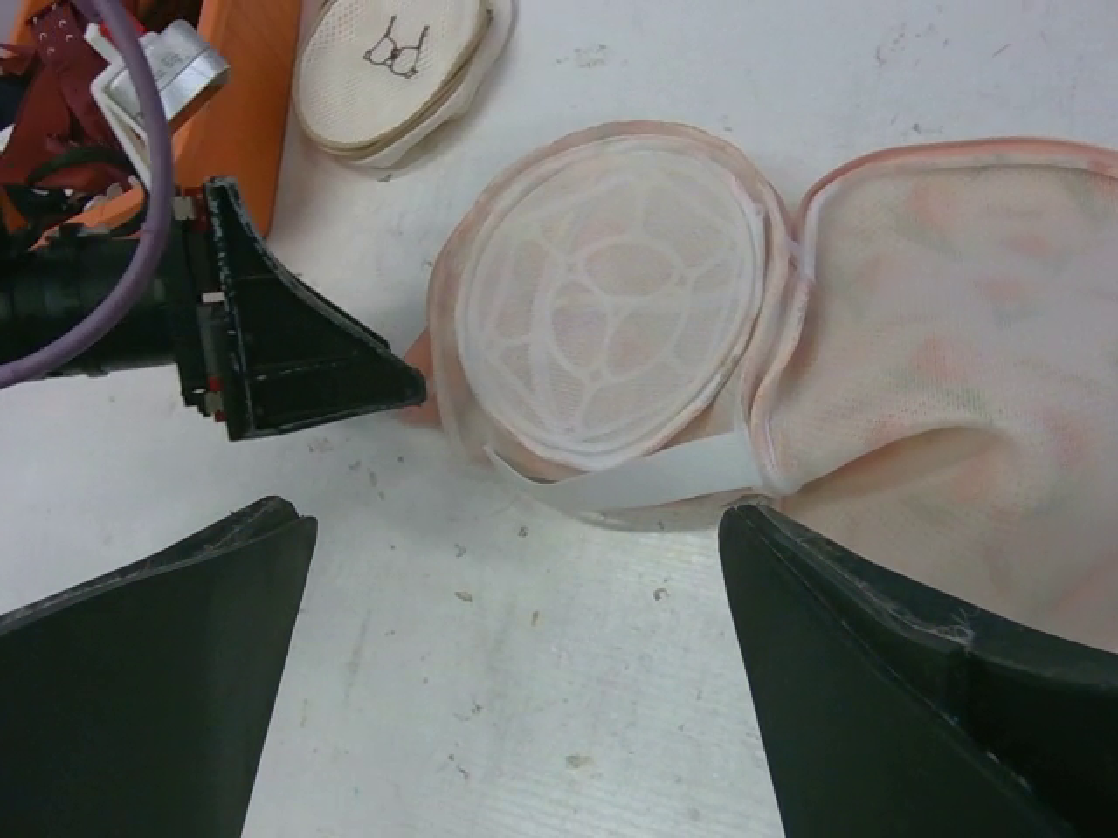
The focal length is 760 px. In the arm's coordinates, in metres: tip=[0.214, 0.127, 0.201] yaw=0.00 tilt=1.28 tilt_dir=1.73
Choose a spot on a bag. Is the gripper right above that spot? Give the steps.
Bag: pixel (954, 358)
Going straight down, the gripper lands at: (750, 617)
Error right in the image ~ 0.090 m
Error up in the image ~ 0.070 m
Image right, in the arm's axes = (cos(yaw), sin(yaw)) = (cos(0.00), sin(0.00)) = (1.000, 0.000)
Image up, in the arm's axes = (-sin(yaw), cos(yaw)) = (0.000, 1.000)
Move = error right * image right + error up * image up = 0.090 * (1.000, 0.000) + 0.070 * (0.000, 1.000) = (0.090, 0.070) m
Target = tip + move = (0.214, 0.127) + (0.090, 0.070) = (0.304, 0.197) m
Length of the move = sqrt(0.090**2 + 0.070**2) = 0.114 m
Lined up (within 0.02 m)? 0.114 >= 0.02, so no
